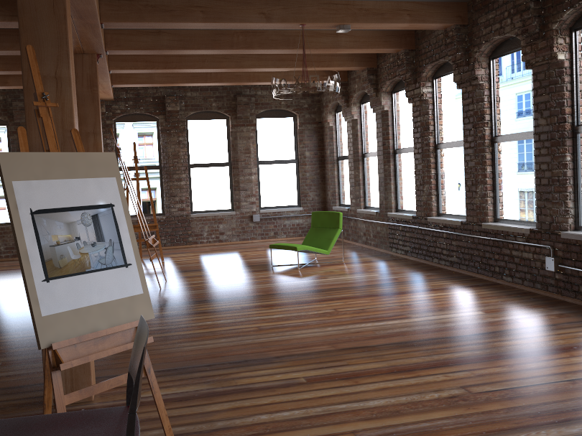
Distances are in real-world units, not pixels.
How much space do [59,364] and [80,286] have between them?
0.40 metres

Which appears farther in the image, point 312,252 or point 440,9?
point 312,252

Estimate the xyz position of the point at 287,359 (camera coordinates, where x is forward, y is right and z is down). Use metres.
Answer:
(4.82, -0.03, 1.07)

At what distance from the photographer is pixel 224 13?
7.06m

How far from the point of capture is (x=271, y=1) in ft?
23.6

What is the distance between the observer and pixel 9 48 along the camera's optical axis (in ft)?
25.8

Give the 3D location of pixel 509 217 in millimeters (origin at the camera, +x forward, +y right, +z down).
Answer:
(7603, 2586, -9)

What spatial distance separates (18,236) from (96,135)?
5.49 metres

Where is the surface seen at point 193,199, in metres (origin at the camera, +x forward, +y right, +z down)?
(13.50, -2.07, -0.40)

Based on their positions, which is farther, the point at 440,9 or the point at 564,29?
the point at 440,9

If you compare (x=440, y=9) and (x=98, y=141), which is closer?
(x=440, y=9)

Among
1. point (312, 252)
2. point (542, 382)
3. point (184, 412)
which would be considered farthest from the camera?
point (312, 252)

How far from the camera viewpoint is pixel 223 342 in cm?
541

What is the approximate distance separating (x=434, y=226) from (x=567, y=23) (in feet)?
11.7

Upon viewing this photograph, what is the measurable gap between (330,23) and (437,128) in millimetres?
2651

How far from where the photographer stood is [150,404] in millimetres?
3970

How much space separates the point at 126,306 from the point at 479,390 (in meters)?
2.21

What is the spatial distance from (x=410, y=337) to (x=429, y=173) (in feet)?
14.5

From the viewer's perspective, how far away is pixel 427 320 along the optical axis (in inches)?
230

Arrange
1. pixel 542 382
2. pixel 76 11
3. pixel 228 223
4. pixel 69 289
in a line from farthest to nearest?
pixel 228 223
pixel 76 11
pixel 542 382
pixel 69 289

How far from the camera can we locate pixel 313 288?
7.78 m

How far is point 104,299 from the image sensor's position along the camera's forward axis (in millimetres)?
3243

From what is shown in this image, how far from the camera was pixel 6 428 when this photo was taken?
177 centimetres
